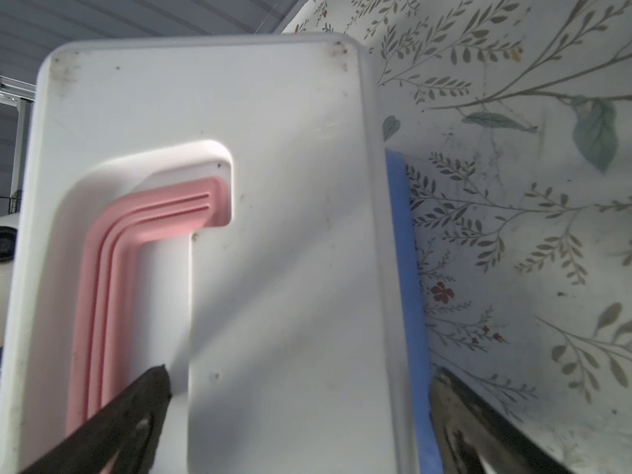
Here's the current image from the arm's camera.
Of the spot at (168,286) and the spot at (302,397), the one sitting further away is the spot at (168,286).
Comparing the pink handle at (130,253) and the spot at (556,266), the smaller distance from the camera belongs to the pink handle at (130,253).
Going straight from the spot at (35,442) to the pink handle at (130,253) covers 2.4 inches.
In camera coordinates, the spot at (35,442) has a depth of 3.1 inches.
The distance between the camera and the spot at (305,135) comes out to 3.6 inches.
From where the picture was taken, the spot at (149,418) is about 3.1 inches away.
